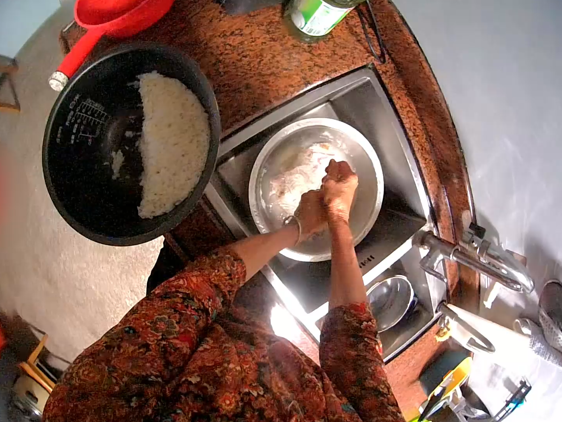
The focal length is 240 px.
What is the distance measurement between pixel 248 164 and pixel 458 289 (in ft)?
2.533

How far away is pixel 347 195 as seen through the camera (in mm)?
415

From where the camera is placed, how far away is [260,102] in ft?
1.240

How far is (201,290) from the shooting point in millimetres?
262

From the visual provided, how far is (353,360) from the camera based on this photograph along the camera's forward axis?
0.885ft

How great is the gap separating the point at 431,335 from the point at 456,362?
12.13 inches

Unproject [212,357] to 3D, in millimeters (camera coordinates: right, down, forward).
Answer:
(-62, 130, 180)

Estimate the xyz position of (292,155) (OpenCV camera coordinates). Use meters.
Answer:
(0.029, -0.143, 0.612)

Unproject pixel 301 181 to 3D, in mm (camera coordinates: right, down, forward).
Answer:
(52, -76, 623)

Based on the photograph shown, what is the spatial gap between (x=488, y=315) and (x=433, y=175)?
0.560 meters

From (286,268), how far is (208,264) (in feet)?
1.383

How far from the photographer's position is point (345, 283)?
0.366 m

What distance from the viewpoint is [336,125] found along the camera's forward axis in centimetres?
52.8

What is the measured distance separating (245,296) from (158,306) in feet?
0.829

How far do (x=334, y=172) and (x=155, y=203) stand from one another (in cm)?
31.0

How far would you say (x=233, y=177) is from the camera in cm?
59.6

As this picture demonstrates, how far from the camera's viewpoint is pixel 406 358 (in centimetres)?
64.6

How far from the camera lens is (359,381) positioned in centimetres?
23.2
